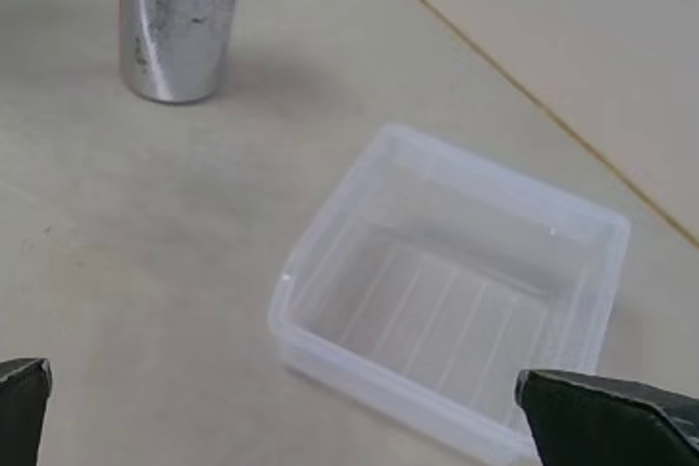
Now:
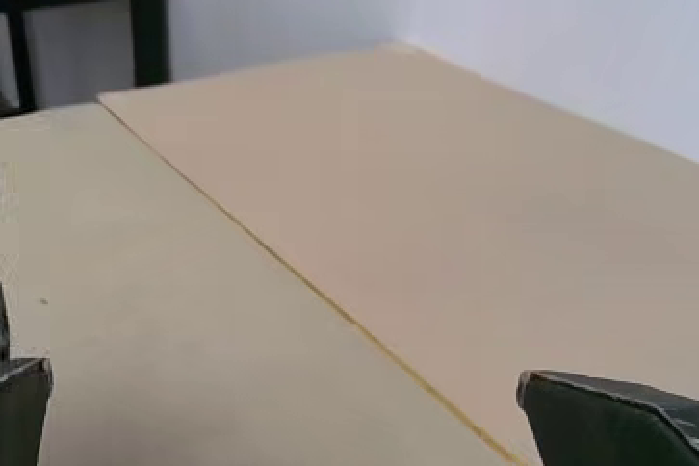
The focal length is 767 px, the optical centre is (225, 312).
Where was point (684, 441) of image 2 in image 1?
on the gripper
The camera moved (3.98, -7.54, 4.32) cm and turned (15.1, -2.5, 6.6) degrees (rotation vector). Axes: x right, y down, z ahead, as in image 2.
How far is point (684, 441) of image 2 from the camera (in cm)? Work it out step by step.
In image 1: it moves with the camera, so can't triangulate
Depth by eye ≈ 7.0 cm
